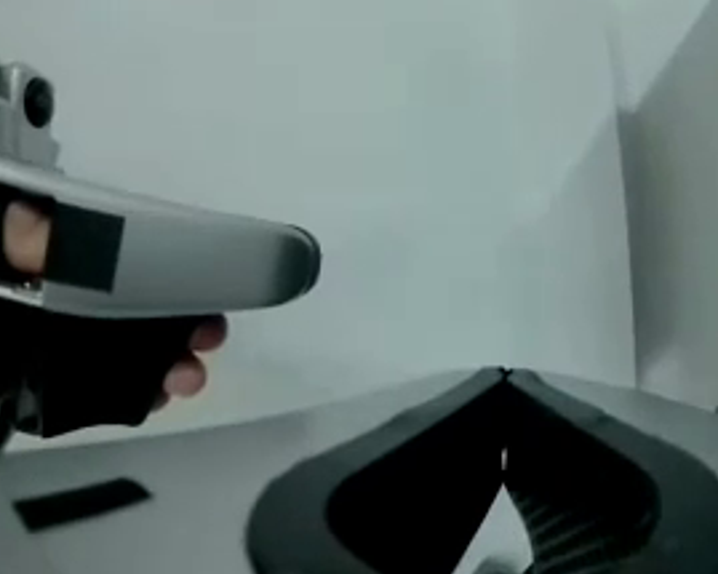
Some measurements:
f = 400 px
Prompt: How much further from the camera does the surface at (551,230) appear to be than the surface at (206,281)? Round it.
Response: 16 inches

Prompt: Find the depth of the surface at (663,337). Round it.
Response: 19 inches

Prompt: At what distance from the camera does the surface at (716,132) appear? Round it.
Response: 13 inches

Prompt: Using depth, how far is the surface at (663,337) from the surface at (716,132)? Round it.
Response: 13 inches

